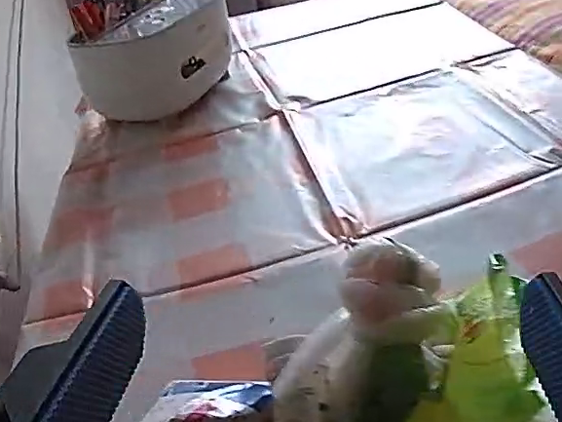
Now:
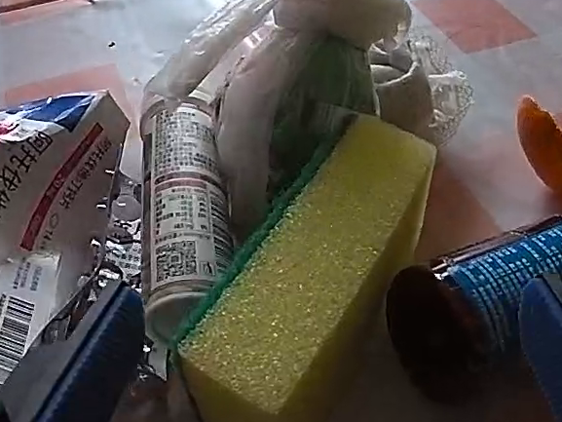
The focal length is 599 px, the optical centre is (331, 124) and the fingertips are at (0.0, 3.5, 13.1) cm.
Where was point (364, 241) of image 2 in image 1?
out of view
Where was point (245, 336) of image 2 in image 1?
out of view
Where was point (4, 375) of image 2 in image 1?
out of view
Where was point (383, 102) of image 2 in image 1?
[435, 382]
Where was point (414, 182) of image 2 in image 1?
out of view
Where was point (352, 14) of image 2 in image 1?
[397, 330]
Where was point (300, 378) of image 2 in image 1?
out of view
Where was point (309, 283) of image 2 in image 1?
out of view
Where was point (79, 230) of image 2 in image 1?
out of view
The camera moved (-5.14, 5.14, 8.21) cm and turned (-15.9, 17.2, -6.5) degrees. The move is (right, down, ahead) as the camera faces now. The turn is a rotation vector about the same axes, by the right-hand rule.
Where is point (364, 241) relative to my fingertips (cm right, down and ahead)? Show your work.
In image 1: out of view, so can't triangulate
Estimated depth: about 13.9 cm
Right of the camera = (x - centre x) * depth / focal length = (364 - 331) * 13.9 / 599 = 0.8 cm
Down from the camera = (y - centre y) * depth / focal length = (241 - 124) * 13.9 / 599 = 2.7 cm
From the fingertips = (right, down, depth) - fingertips = (0.8, 2.7, 13.9) - (0.0, 3.5, 13.1) = (0.8, -0.8, 0.8) cm
Between the fingers? maybe
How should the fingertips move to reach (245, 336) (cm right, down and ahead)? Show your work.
In image 1: out of view, so can't triangulate
Estimated depth: about 11.8 cm
Right of the camera: about -1.8 cm
Down from the camera: about 4.4 cm
From the fingertips = (right, down, depth) - fingertips = (-1.8, 4.4, 11.8) - (0.0, 3.5, 13.1) = (-1.8, 0.9, -1.3) cm
Between the fingers? yes
